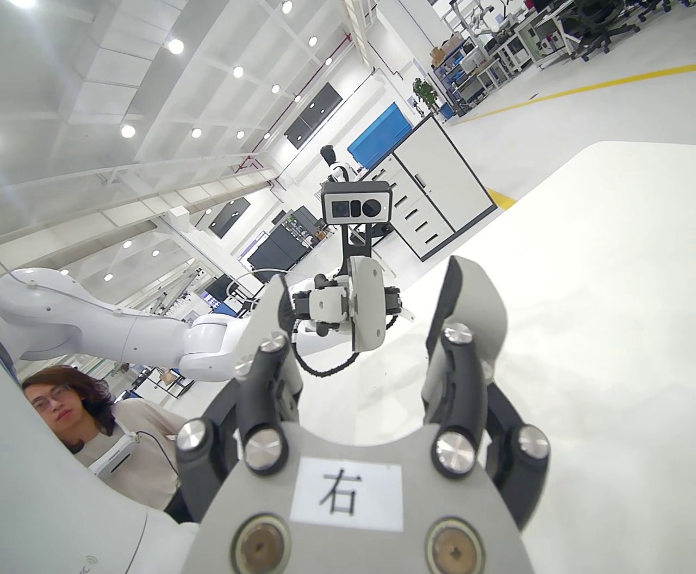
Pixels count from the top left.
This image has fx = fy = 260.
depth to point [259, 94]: 16.8 ft
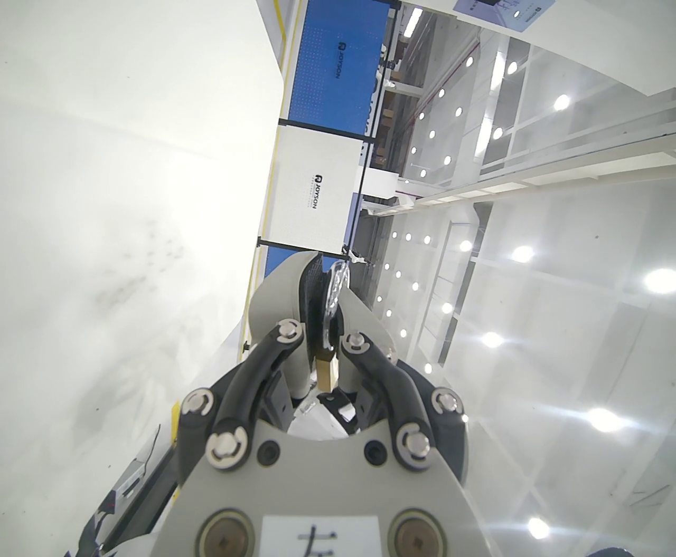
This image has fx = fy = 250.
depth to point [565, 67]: 14.2 ft
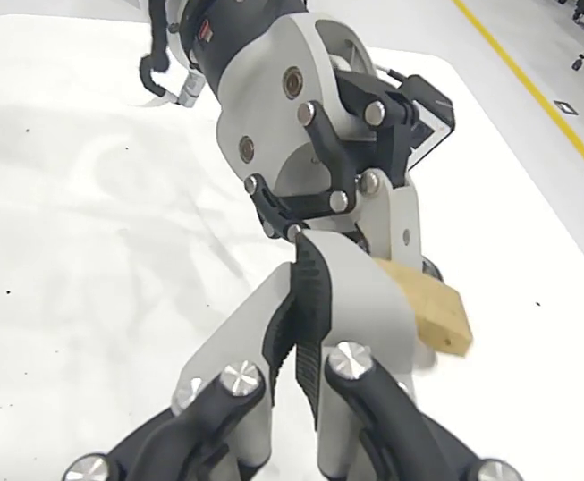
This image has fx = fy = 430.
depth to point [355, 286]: 0.3 ft
